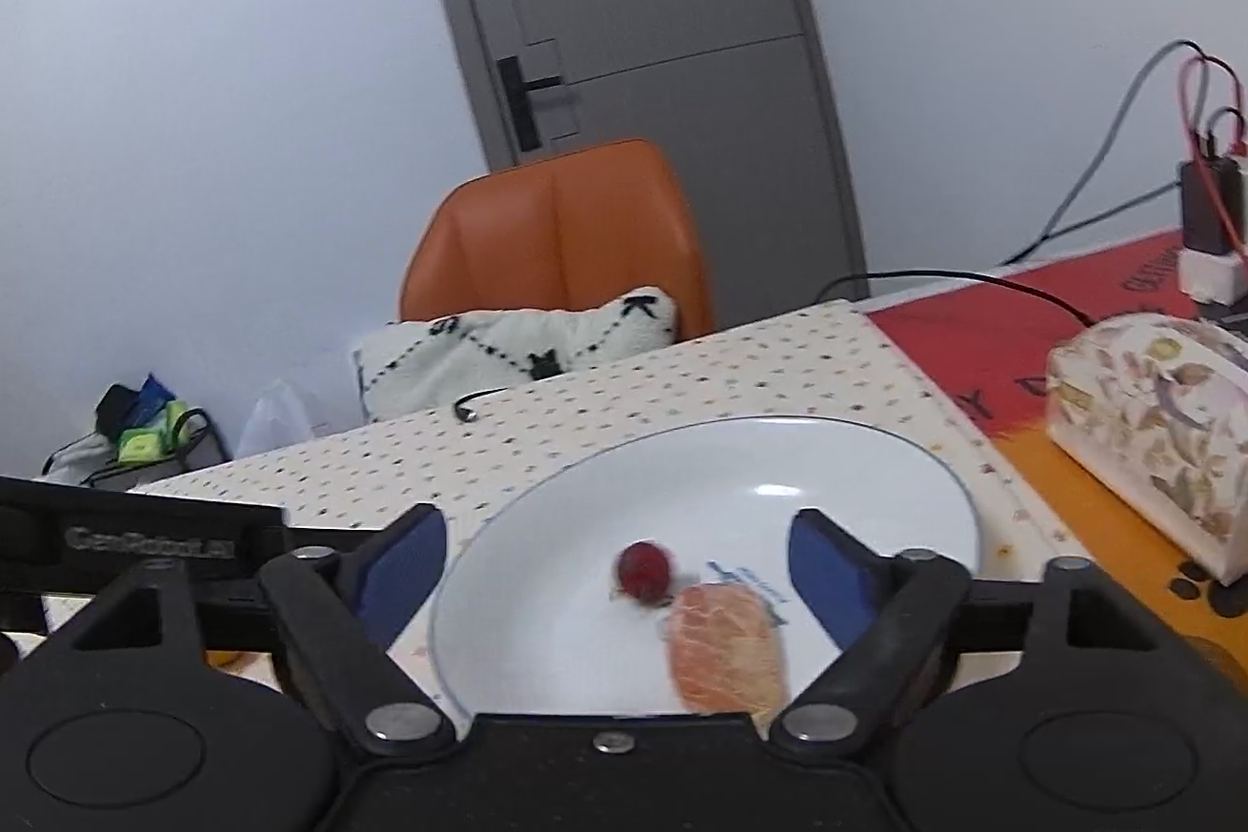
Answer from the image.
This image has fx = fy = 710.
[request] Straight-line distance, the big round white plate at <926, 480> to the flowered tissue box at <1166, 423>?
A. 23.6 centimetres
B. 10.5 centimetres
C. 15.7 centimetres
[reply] B. 10.5 centimetres
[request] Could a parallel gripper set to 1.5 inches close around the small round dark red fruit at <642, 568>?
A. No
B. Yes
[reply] B. Yes
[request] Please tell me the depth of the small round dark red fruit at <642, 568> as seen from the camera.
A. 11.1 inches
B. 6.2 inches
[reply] A. 11.1 inches
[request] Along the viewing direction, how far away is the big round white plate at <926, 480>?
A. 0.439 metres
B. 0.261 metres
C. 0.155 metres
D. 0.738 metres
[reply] B. 0.261 metres
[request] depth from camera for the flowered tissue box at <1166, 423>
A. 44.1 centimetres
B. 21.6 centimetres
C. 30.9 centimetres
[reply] B. 21.6 centimetres
